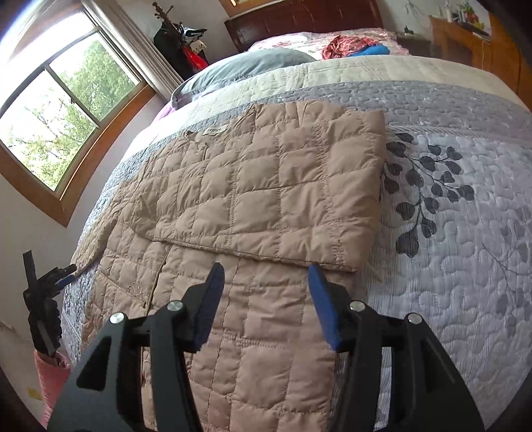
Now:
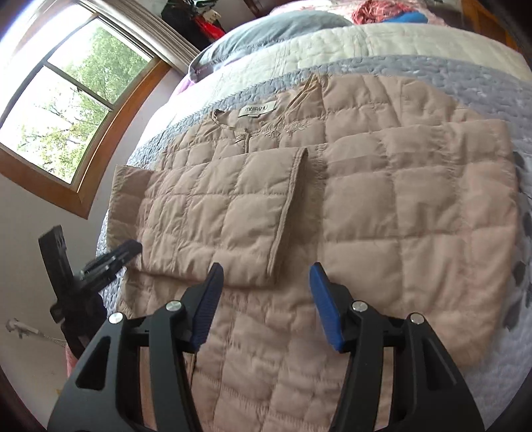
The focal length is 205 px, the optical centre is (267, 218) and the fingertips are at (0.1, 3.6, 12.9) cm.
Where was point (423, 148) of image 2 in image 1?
[301, 139]
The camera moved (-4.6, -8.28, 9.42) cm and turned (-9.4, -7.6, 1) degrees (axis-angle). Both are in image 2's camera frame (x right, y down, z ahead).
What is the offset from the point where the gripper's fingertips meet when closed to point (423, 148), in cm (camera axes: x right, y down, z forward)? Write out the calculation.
Match in image 1: (301, 139)
Lens distortion: too large to triangulate
Estimated depth: about 11.6 cm
Right of the camera: about 11.9 cm
Down from the camera: about -5.4 cm
From the fingertips = (right, down, depth) - fingertips = (11.9, -5.4, 11.6) - (0.1, 3.6, 12.9) = (11.8, -9.0, -1.3) cm
Between the fingers? no
